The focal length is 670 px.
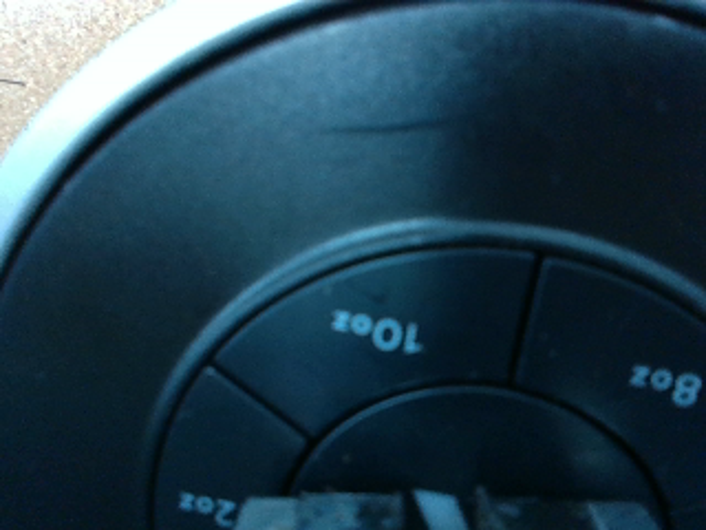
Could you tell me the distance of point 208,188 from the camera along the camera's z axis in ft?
0.20

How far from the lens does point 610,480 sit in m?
0.07

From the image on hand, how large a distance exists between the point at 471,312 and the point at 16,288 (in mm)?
45

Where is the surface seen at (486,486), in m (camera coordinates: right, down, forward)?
(0.012, 0.022, 0.067)

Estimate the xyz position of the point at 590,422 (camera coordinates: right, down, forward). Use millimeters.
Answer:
(21, 15, 63)

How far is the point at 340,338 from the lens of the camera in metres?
0.06

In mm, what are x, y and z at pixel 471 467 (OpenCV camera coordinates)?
(10, 20, 66)

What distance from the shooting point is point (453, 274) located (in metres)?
0.06

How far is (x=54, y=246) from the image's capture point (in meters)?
0.07

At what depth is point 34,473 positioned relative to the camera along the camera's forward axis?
73 mm

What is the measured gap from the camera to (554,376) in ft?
0.20

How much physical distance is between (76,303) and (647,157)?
0.179ft

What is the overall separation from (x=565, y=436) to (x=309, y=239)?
3.0 centimetres

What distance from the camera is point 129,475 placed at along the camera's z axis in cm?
7.2

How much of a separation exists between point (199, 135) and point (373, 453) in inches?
1.36

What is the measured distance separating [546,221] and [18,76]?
1.292 ft

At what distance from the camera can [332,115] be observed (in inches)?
2.31
